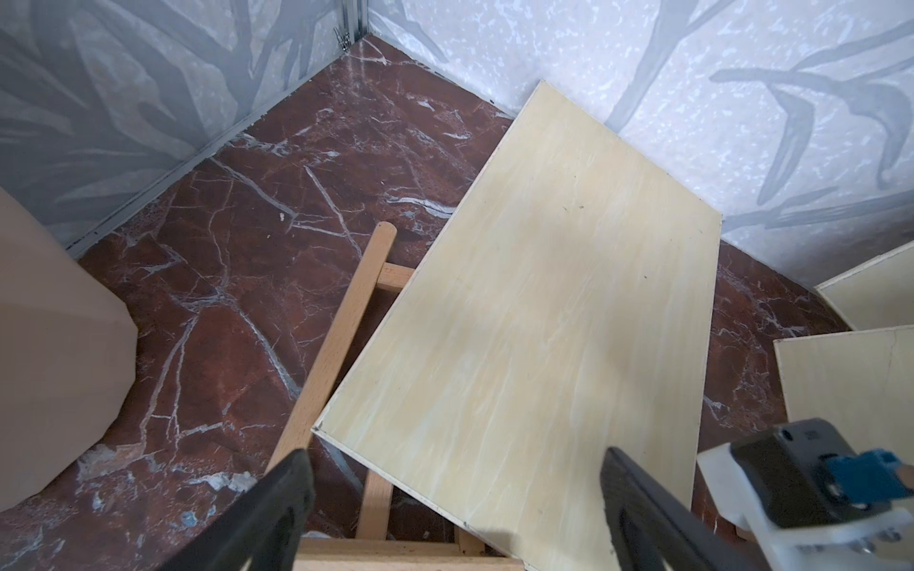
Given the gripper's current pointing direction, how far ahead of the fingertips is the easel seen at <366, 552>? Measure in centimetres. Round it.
About 4 cm along the axis.

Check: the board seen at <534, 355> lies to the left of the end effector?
no

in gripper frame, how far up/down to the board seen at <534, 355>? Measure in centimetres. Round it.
Move the gripper 9 cm down.

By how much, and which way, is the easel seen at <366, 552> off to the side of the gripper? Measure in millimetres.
Best guess: 52 mm to the left.

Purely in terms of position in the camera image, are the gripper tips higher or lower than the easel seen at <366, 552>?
In the camera image, the gripper tips appear higher than the easel seen at <366, 552>.

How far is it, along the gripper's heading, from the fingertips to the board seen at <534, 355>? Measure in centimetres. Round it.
Close to 16 cm.

